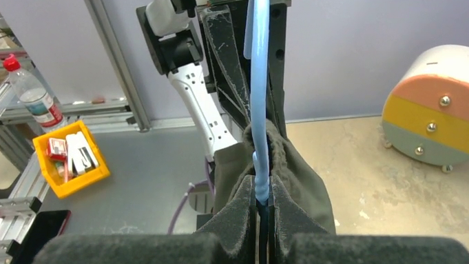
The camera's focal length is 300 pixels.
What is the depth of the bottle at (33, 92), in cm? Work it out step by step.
Real span ≈ 6.7 cm
Edge pixels: (22, 102), (43, 85)
Span in pixels = sqrt((43 - 22)^2 + (102 - 85)^2) = 27 px
Depth = focal length * real span / span in pixels = 300 * 6.7 / 27 = 74.4 cm
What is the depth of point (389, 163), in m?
0.773
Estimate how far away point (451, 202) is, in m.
0.691
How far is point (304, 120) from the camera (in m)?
0.923
